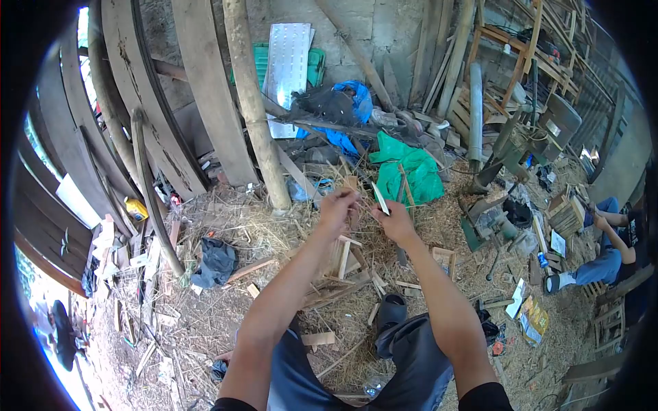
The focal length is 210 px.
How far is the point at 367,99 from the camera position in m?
1.078

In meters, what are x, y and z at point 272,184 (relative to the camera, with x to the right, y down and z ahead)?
(-0.262, -0.108, 0.828)

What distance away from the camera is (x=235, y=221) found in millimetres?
946

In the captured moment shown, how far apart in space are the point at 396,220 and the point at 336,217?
0.393ft

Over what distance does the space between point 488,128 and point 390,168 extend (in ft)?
3.467

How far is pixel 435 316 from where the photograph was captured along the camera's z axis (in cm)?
28.7

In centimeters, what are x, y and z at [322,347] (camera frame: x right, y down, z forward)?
(-5.5, 51.7, 68.1)

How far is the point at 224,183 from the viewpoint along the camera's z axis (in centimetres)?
104.2

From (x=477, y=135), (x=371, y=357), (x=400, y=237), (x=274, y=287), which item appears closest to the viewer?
(x=274, y=287)

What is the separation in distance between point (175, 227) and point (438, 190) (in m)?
1.315

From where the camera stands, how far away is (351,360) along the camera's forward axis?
0.637 meters

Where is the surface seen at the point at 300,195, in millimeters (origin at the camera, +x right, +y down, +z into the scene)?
(-165, -74, 956)

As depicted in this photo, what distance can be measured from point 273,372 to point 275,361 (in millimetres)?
27

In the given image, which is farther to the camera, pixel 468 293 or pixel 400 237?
pixel 468 293

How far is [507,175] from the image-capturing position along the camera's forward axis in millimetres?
1140

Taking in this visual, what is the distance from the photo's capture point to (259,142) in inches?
28.13

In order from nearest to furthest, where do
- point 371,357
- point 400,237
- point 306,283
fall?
point 306,283, point 400,237, point 371,357

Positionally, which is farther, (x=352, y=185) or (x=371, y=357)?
(x=352, y=185)

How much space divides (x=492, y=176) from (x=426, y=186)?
0.310m

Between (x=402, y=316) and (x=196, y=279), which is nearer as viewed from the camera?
(x=402, y=316)

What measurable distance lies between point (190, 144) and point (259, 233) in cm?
62.6

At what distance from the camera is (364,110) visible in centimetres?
104.7

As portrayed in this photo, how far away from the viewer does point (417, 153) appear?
0.891 m
